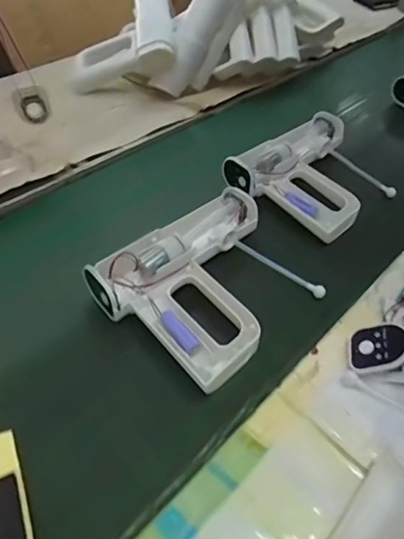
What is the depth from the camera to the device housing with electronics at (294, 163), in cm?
64.3
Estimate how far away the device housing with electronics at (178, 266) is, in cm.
48.3
